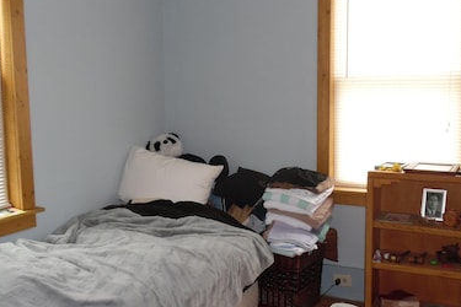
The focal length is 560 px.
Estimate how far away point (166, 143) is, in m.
3.965
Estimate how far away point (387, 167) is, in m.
3.211
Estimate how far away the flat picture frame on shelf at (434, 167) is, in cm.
307.2
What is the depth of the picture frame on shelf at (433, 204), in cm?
318.0
